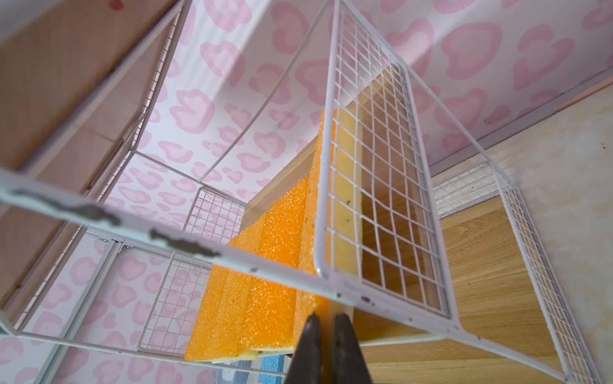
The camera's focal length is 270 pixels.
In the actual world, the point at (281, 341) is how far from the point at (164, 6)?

I get 205 mm.

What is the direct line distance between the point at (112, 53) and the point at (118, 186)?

Somewhere around 656 mm.

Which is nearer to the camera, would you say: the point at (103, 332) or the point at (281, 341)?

The point at (281, 341) sits closer.

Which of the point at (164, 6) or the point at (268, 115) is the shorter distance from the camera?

Closer: the point at (164, 6)

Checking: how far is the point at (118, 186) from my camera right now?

That's 675 mm.

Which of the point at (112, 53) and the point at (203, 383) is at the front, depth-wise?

The point at (112, 53), I think.

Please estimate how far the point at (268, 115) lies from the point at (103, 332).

Estimated: 759 mm.

